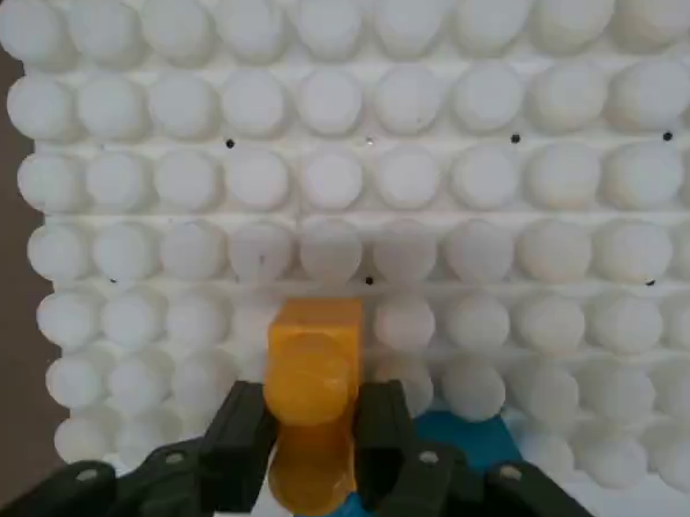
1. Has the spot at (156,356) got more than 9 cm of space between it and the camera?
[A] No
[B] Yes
B
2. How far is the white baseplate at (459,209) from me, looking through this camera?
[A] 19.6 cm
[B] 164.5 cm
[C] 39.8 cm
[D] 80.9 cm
A
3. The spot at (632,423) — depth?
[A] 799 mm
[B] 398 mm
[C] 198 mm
C
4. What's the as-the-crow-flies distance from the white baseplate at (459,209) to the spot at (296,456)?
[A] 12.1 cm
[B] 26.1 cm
A
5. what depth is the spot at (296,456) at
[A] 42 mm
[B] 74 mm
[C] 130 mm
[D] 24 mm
C
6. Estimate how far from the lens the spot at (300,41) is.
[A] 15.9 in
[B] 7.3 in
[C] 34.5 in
B
